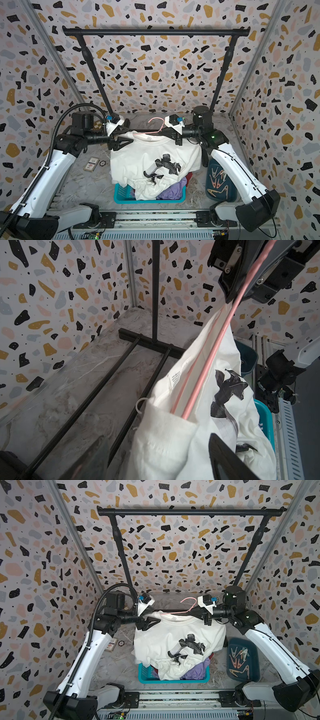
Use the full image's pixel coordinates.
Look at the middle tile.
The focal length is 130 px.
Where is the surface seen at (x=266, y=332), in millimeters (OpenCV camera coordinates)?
(552, -132, 704)

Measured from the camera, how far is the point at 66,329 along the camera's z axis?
542mm

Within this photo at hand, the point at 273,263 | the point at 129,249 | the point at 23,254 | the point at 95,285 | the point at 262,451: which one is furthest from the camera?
the point at 129,249

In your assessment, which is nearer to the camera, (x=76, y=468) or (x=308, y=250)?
(x=76, y=468)

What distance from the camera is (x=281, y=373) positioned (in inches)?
17.31

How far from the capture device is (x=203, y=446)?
7.08 inches

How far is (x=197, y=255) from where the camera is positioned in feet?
2.056

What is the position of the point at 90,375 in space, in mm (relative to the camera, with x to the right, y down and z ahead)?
(-277, 57, 534)

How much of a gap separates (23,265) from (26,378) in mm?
318

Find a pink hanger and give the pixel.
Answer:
(218, 340)

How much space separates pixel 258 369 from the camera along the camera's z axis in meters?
0.570

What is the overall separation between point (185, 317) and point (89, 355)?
568mm

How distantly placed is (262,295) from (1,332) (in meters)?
0.593

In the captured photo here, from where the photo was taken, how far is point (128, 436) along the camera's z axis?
0.396 meters

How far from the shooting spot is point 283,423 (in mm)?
440

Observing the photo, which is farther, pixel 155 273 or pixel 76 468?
pixel 155 273

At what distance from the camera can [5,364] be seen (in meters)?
0.385

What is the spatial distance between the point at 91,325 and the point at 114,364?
0.787 feet
